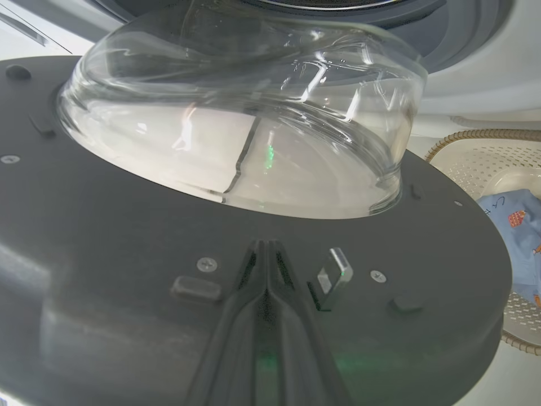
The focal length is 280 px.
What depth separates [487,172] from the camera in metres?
0.434

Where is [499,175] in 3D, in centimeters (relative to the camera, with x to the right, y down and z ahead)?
(35.4, -4.2, 43.5)

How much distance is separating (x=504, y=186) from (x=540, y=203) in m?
0.119

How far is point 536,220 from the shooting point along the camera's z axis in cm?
32.1

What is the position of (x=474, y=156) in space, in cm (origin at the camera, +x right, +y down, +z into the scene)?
(29.6, -6.8, 40.9)

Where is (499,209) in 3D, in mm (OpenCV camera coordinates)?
(314, 9, 387)

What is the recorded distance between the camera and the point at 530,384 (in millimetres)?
394

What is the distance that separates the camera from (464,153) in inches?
16.28

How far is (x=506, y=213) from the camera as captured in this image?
0.365m

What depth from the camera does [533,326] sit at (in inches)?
13.03

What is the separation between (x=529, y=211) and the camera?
33.5cm

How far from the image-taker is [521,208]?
1.143ft

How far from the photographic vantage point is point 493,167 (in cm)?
42.0
